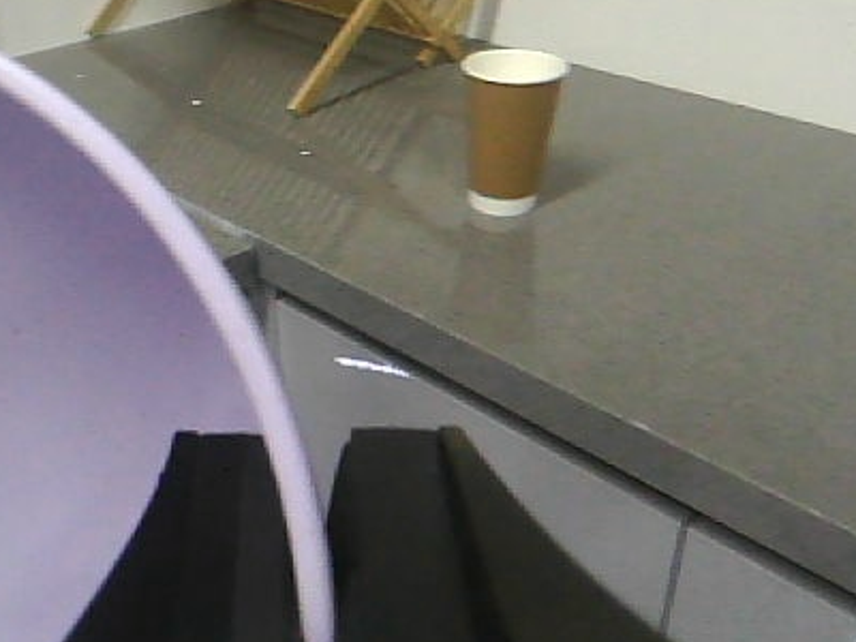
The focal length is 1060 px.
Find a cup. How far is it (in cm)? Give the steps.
Location: (514, 82)
Edges: (514, 50), (514, 215)
Size in the image = 215 - 50 = 165 px
Physical size ~ 15.0 cm
Depth = focal length * physical size / size in the image = 1060 * 15.0 / 165 = 96.4 cm
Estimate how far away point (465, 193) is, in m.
1.00
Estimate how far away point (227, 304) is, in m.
0.11
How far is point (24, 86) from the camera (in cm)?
12.0
